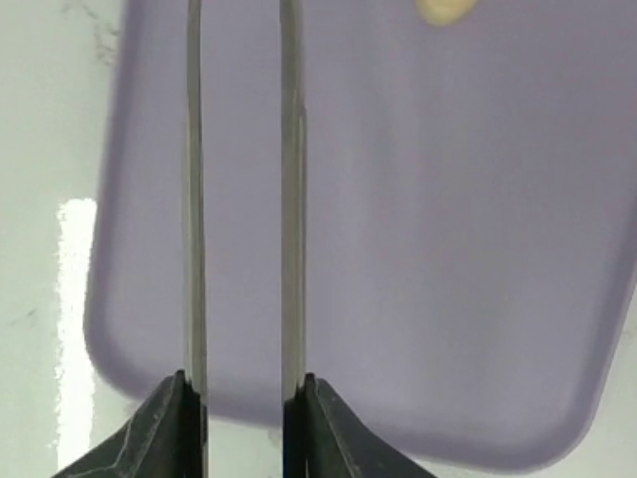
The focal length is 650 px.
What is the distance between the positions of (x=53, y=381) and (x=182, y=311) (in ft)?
0.233

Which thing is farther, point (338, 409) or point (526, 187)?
point (526, 187)

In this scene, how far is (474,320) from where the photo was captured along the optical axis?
28.2cm

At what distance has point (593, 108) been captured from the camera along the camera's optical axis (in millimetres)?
274

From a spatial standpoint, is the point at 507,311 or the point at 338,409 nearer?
the point at 338,409

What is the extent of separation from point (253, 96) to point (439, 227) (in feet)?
0.308

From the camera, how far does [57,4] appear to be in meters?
0.266

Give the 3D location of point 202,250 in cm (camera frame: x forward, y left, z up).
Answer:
(27.5, 5.0, -0.5)

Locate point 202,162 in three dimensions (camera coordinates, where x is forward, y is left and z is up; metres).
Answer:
(0.271, 0.049, 0.032)

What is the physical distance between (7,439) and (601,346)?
10.66 inches

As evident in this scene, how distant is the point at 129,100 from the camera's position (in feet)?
0.883

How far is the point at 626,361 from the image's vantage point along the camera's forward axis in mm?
289

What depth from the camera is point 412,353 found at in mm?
283

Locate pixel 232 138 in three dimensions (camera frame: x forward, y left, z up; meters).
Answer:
(0.272, 0.036, 0.042)

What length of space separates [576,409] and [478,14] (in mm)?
169

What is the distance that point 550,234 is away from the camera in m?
0.279

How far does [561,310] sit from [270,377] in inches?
5.02

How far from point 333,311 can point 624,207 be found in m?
0.126

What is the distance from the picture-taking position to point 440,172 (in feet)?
0.904

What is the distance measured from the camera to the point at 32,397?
11.17 inches
